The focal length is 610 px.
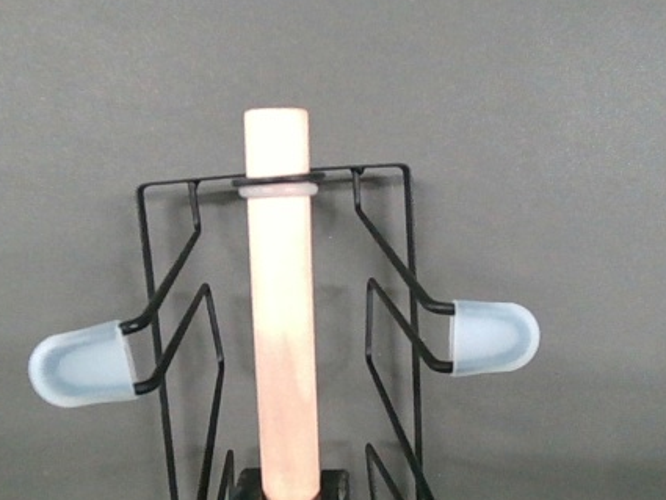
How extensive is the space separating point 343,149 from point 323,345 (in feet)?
0.34

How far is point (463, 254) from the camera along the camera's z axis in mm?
329

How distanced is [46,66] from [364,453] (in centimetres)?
26.3

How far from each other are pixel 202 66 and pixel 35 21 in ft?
0.28

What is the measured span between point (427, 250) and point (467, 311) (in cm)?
16.2

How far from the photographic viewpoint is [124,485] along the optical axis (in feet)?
1.06

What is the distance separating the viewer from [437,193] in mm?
327

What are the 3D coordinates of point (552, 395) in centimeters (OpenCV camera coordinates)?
(12.4, 8.2, 33.5)

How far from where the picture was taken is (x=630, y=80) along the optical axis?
13.02 inches

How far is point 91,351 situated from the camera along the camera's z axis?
0.508 feet

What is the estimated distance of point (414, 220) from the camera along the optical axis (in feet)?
1.07

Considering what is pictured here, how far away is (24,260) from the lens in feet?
1.04

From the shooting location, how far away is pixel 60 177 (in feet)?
1.04

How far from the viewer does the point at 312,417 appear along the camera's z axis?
14.2 cm

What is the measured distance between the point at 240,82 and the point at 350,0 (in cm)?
7.0

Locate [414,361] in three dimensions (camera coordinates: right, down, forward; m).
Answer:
(0.044, 0.061, 0.327)

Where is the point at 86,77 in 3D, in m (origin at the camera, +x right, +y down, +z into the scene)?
(-0.125, -0.087, 0.316)

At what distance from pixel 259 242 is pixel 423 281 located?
0.673 feet
